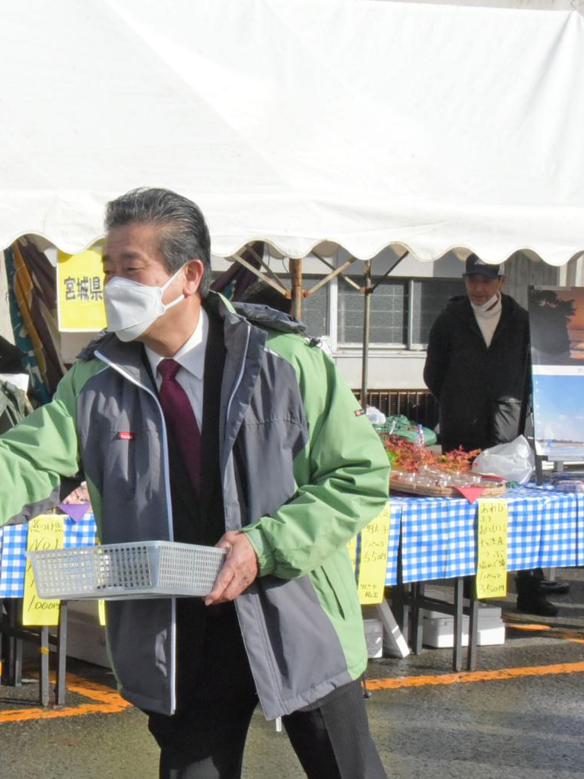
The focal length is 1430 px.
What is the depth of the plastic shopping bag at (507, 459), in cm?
790.4
